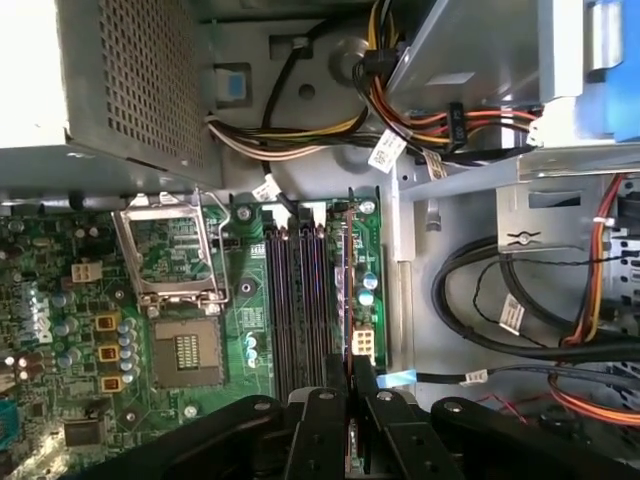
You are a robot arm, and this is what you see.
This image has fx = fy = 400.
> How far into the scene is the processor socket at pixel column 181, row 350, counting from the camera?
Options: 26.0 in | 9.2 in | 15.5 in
9.2 in
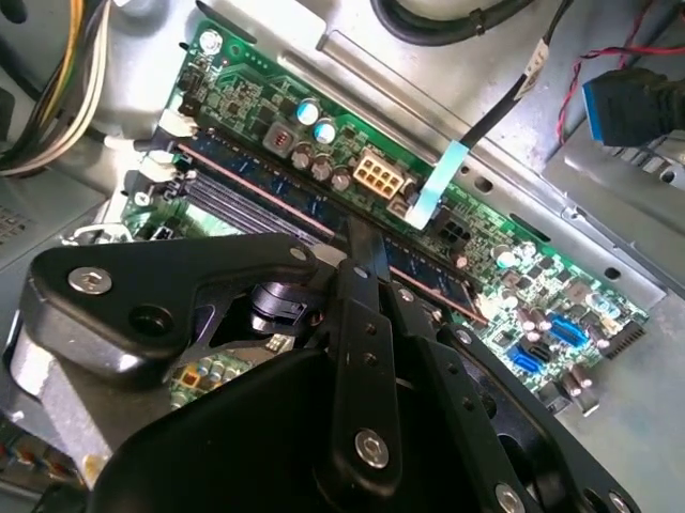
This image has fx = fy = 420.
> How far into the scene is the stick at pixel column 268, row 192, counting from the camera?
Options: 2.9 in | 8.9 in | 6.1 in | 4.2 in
6.1 in
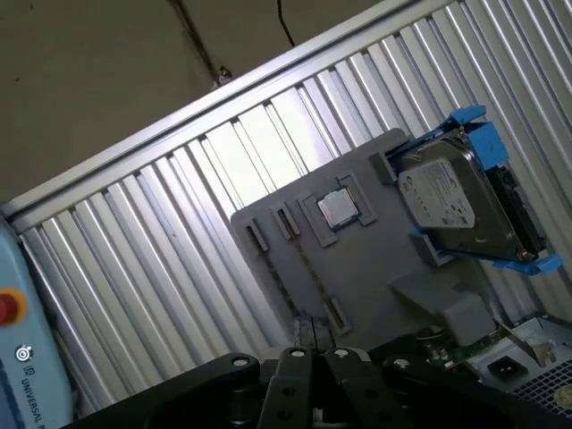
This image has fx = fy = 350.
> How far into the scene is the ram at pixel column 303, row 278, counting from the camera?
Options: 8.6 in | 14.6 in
14.6 in
